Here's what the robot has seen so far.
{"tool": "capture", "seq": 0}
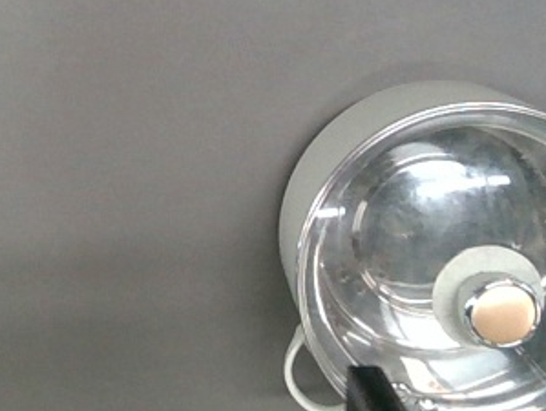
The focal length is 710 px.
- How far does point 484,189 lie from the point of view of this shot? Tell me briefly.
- Looks like 23.5 in.
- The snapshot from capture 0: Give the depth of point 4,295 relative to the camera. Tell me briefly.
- 25.0 in.
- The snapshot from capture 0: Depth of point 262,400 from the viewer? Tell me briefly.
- 26.7 in or so.
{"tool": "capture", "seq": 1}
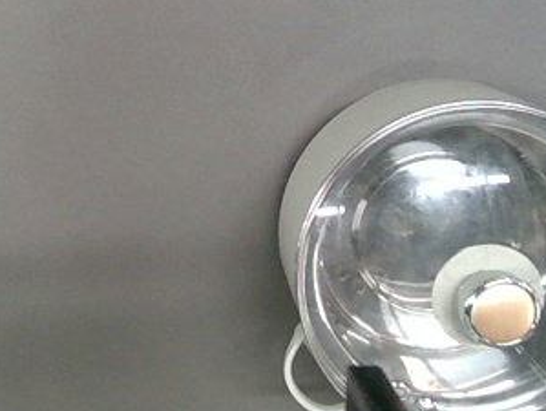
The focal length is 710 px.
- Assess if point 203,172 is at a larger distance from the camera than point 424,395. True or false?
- true
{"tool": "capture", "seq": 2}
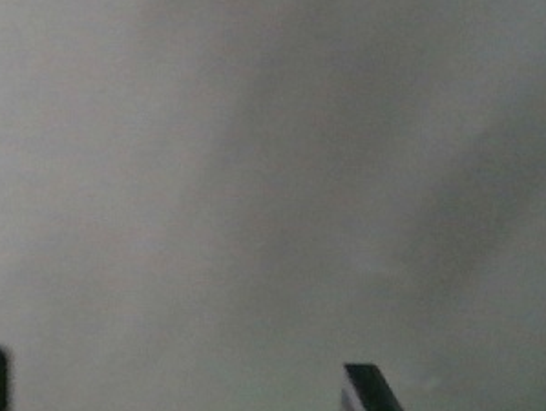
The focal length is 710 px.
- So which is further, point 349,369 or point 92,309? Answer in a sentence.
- I'd go with point 92,309.
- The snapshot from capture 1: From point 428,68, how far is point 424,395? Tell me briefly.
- Around 10.3 in, point to point.
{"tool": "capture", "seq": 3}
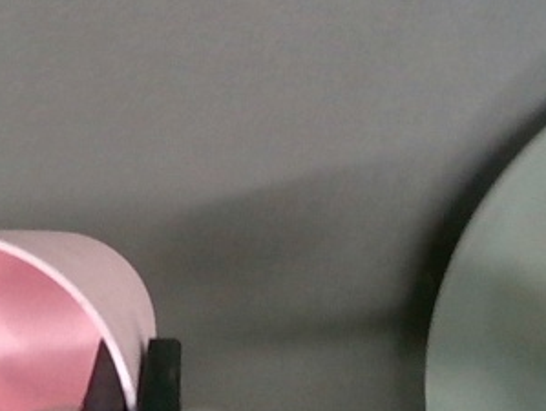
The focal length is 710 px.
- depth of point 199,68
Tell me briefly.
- 10.4 in.
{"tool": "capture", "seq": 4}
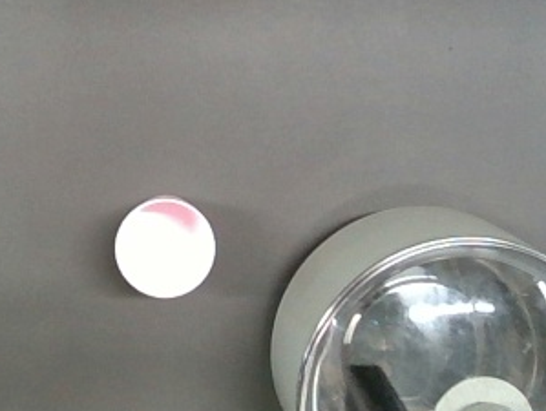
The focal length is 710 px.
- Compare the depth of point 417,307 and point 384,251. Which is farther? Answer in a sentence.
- The more distant is point 417,307.
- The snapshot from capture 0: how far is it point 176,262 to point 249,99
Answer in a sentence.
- I get 6.3 in.
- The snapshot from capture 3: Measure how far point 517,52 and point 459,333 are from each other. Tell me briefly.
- roughly 4.2 in
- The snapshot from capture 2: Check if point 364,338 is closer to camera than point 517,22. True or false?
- false
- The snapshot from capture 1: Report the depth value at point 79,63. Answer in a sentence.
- It's 23.1 in away.
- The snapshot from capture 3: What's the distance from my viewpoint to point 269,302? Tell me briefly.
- 11.4 in, roughly.
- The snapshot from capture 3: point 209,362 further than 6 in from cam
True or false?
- true
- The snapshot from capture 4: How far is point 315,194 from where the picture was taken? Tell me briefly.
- Close to 25.2 in.
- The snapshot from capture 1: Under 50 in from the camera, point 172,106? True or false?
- true
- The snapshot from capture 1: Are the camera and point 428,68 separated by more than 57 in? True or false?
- false
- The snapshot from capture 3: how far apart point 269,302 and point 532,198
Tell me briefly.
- roughly 4.2 in
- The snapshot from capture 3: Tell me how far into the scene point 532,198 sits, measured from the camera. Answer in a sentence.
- It's 9.6 in away.
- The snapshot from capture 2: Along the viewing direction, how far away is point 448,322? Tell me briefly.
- Depth: 28.9 in.
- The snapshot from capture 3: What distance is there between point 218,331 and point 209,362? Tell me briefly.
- Somewhere around 0.6 in.
